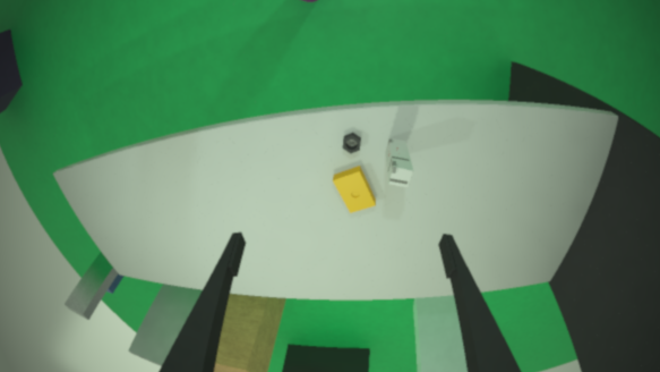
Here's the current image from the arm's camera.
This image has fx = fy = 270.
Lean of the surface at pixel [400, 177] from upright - 90°
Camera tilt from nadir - 34°
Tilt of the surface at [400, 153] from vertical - 0°
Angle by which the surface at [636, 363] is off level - 90°
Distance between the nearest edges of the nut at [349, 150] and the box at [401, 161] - 4.9cm
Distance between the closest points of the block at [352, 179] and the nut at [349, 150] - 3.7cm
